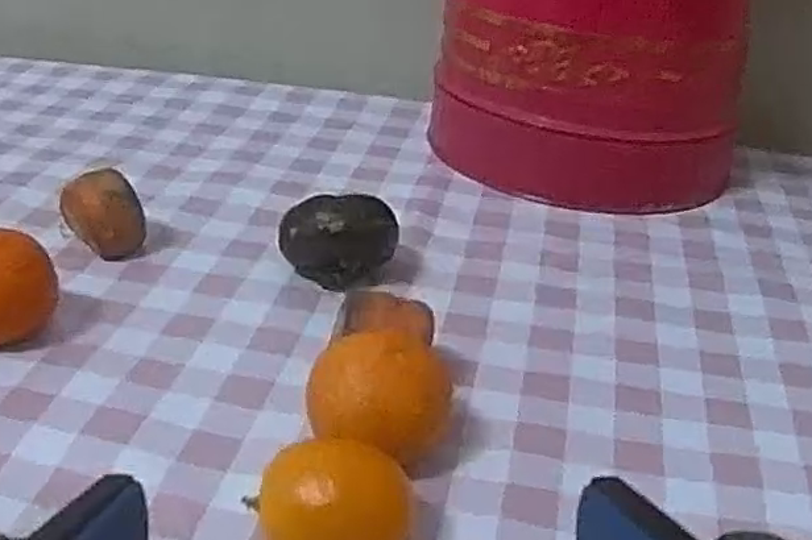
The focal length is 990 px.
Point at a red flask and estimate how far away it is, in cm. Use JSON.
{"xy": [560, 95], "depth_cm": 40.9}
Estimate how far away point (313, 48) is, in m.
0.58
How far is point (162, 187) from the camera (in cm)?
41.9
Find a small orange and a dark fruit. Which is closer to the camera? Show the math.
Small orange: pixel (334, 499), depth ≈ 21.3 cm
Dark fruit: pixel (334, 239), depth ≈ 33.6 cm
Depths: 21.3 < 33.6
Closer: small orange
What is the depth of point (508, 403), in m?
0.29
